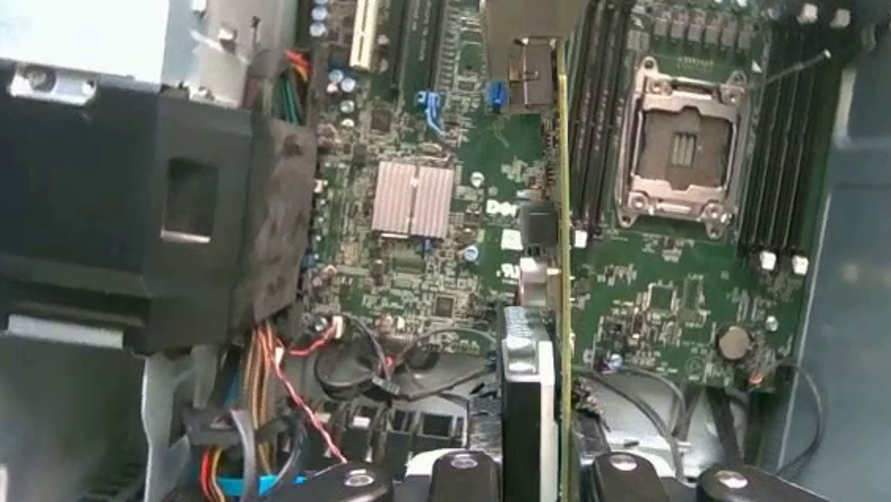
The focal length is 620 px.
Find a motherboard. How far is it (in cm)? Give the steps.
Location: (705, 63)
Opposite edges: (326, 79), (828, 133)
Apparent size = sqrt((828 - 326)^2 + (133 - 79)^2) = 505 px
Physical size: about 30.5 cm
Depth = focal length * physical size / apparent size = 620 * 30.5 / 505 = 37.4 cm
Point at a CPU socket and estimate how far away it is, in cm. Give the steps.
Location: (685, 123)
Opposite edges: (673, 218), (692, 79)
Apparent size = sqrt((692 - 673)^2 + (218 - 79)^2) = 140 px
Physical size: about 8.4 cm
Depth = focal length * physical size / apparent size = 620 * 8.4 / 140 = 37.2 cm
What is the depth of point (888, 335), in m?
0.308
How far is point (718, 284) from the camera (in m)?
0.386
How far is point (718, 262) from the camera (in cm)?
38.5
